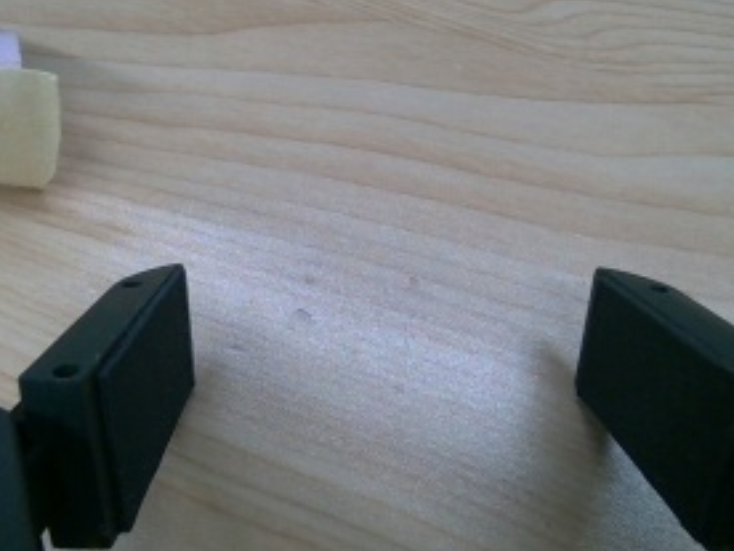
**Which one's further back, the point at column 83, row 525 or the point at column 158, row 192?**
the point at column 158, row 192

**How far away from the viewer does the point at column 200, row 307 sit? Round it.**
around 11 cm

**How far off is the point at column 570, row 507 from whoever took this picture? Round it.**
around 9 cm

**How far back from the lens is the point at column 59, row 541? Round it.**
around 6 cm

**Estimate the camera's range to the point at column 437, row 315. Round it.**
around 11 cm

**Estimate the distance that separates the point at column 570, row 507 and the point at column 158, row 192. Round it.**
around 10 cm

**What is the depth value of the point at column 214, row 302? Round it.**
around 11 cm

